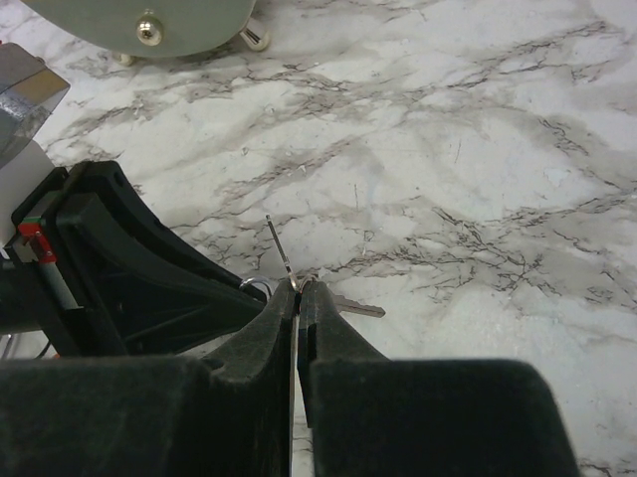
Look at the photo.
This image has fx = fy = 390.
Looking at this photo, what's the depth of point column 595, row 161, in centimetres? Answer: 26.8 centimetres
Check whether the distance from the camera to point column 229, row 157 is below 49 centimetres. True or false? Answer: true
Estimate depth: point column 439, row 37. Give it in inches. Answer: 13.1 inches
